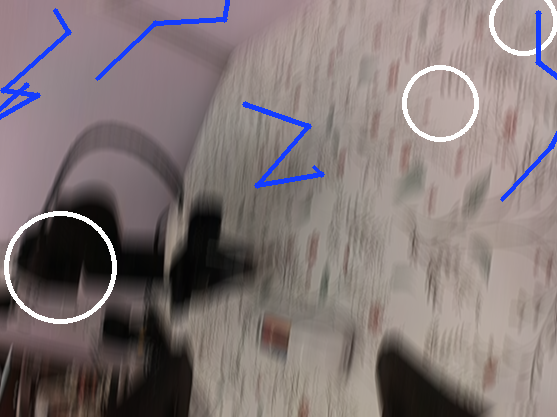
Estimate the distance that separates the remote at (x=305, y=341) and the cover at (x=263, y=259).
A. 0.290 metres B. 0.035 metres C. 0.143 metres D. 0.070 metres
C.
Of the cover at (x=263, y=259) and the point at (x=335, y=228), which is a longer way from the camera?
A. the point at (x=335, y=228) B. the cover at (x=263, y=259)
B.
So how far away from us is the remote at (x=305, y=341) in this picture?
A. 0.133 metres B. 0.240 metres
B.
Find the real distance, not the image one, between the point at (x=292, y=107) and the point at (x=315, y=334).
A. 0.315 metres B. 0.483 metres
A.
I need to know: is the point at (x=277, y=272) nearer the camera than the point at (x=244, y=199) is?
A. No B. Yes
B.
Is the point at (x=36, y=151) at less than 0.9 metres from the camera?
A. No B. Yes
B.
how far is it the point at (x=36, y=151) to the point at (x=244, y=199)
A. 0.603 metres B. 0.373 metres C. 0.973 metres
A.
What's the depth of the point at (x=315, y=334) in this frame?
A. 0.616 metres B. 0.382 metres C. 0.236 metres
C.
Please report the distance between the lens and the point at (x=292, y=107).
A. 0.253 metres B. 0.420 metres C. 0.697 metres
B.
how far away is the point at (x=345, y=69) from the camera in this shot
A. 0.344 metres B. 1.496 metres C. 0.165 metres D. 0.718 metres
A.
